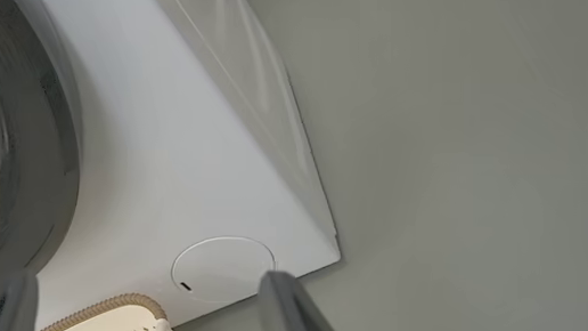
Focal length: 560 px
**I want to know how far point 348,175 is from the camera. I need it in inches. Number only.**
26.4

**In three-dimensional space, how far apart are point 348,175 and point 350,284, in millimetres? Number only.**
140

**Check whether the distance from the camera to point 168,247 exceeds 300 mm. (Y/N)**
Y

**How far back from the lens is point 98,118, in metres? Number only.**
0.413

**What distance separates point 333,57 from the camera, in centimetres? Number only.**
83.0

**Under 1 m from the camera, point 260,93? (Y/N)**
Y

